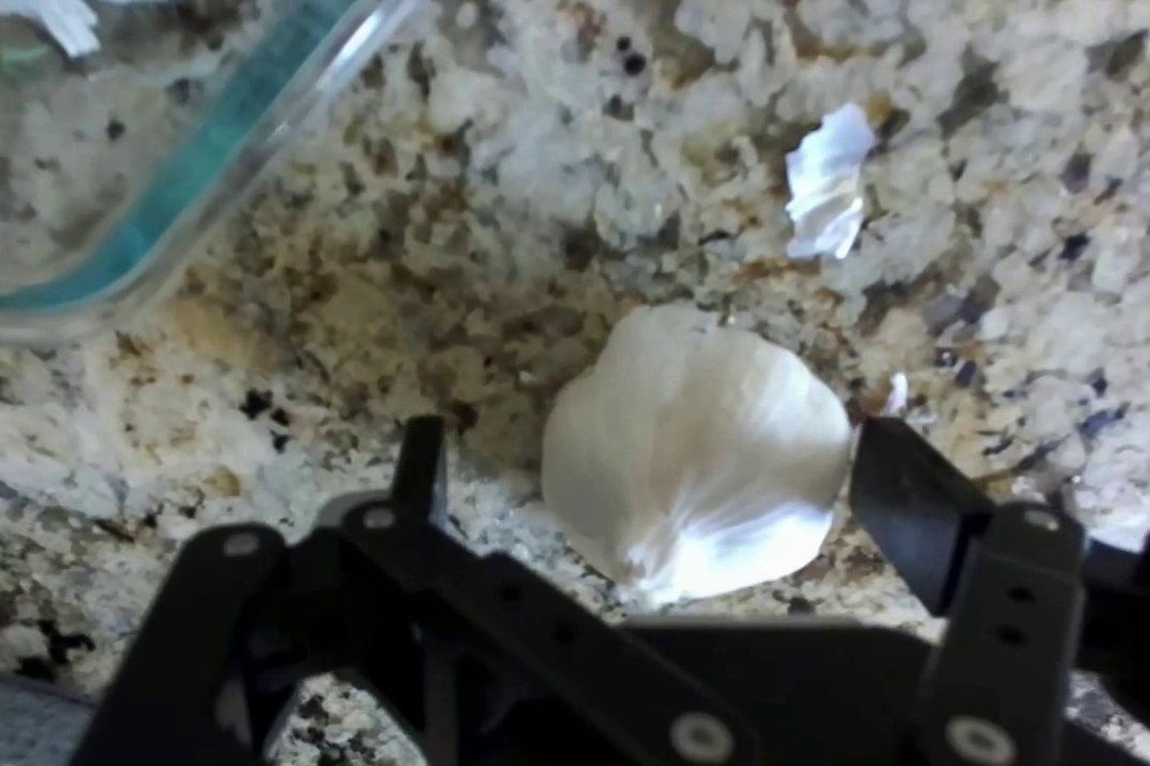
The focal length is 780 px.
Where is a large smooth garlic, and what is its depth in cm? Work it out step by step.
Location: (696, 442)
Edge pixels: (558, 399), (828, 529)
Span in pixels = sqrt((828 - 558)^2 + (529 - 399)^2) = 300 px
Real span ≈ 5.7 cm
Distance = focal length * real span / span in pixels = 780 * 5.7 / 300 = 14.8 cm
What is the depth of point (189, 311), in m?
0.166
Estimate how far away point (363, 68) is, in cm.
14.4
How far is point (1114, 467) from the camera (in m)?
0.178
